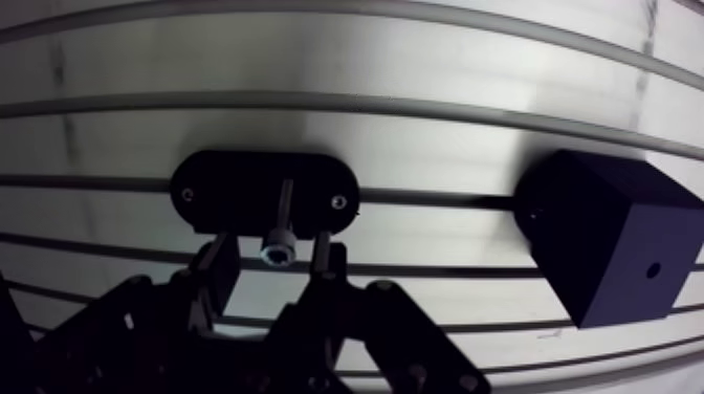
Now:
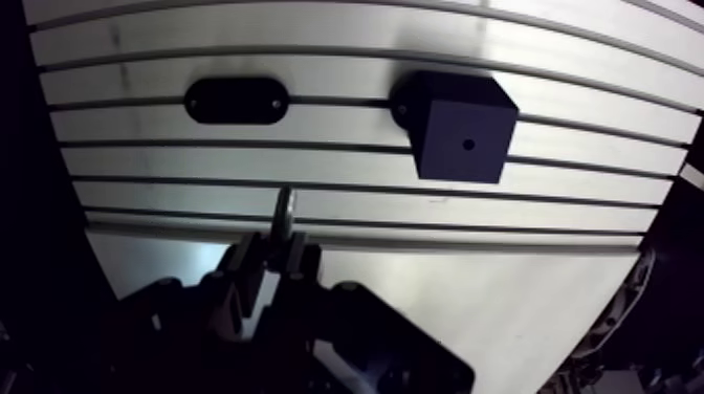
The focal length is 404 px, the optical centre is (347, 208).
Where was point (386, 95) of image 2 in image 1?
[510, 190]
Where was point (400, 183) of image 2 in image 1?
[505, 320]
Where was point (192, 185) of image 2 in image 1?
hidden
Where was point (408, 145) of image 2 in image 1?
[531, 265]
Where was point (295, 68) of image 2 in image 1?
[367, 138]
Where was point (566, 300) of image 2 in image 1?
out of view
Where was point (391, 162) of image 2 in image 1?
[497, 291]
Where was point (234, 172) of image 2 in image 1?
[250, 307]
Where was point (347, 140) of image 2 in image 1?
[441, 262]
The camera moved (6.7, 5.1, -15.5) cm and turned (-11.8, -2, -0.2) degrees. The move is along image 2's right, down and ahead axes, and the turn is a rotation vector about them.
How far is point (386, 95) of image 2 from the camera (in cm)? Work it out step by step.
Same point in image 1: (510, 190)
Lens distortion: too large to triangulate
Depth ≈ 36.7 cm
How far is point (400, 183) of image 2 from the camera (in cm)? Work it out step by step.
Same point in image 1: (505, 320)
Lens distortion: too large to triangulate
Depth ≈ 42.8 cm
